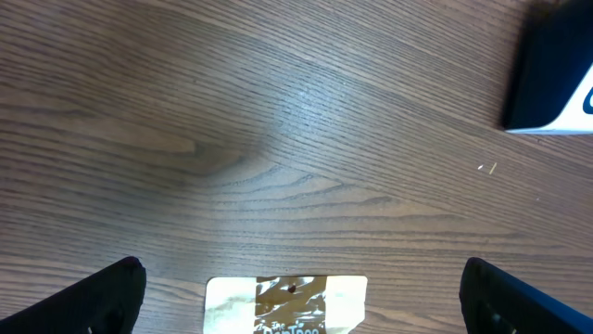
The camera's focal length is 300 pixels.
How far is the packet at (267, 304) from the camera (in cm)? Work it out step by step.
Real size ≈ 16.1 cm
Edge pixels: (205, 304), (363, 304)
Apparent size = 363 − 205 = 158 px
Distance from the camera = focal length × real size / apparent size = 300 × 16.1 / 158 = 30.6 cm
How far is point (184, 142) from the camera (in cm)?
23.8
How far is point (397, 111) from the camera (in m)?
0.28
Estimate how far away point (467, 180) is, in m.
0.31
